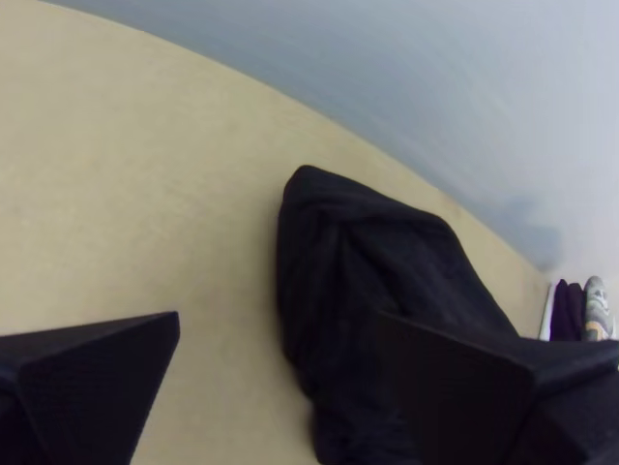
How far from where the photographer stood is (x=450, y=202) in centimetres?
40.8

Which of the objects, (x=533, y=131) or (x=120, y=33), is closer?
(x=120, y=33)

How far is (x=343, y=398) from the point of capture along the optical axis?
0.201 meters

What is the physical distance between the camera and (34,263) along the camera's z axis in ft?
0.497

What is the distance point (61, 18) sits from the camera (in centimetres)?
19.3

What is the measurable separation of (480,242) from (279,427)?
14.24 inches

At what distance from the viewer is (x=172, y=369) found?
0.183 m

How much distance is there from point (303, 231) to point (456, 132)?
366mm

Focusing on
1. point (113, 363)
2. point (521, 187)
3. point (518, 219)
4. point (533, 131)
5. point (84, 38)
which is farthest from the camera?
point (518, 219)

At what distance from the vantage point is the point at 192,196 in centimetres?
22.4

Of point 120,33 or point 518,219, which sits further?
point 518,219

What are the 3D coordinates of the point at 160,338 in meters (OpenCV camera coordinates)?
(-0.043, 0.031, 0.087)

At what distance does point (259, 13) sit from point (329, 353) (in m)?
0.369

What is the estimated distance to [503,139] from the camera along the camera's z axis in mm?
452

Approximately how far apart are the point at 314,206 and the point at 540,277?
1.909 ft

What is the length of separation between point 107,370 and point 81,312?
5.48 inches

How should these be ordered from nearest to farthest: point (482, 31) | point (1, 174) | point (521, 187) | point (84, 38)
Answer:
point (1, 174)
point (84, 38)
point (482, 31)
point (521, 187)

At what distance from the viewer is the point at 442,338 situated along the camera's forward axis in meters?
0.073

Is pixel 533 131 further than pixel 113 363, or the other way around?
pixel 533 131

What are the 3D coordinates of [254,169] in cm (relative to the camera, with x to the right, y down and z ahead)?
(-4.3, -5.0, 25.9)

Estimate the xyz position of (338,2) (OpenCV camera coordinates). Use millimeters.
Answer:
(40, -259, 312)

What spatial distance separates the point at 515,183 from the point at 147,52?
60.4 cm

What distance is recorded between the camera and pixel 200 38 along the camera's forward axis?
36.7 centimetres
